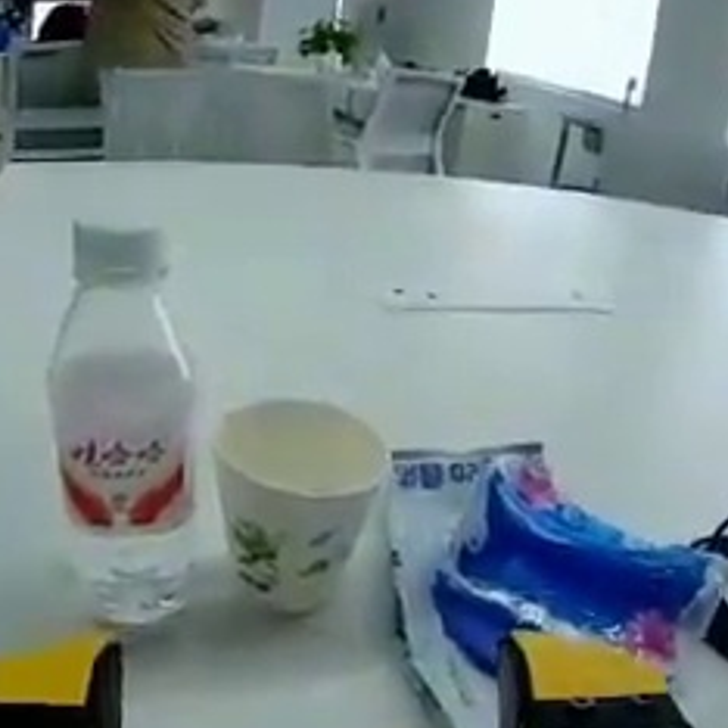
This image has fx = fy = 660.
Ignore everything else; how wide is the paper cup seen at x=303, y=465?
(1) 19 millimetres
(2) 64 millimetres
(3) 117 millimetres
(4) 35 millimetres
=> 2
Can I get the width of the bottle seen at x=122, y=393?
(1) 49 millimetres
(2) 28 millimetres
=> 1
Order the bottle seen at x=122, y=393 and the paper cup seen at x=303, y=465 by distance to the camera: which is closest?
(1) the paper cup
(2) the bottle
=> 2
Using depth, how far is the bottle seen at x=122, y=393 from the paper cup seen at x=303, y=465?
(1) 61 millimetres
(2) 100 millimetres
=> 2
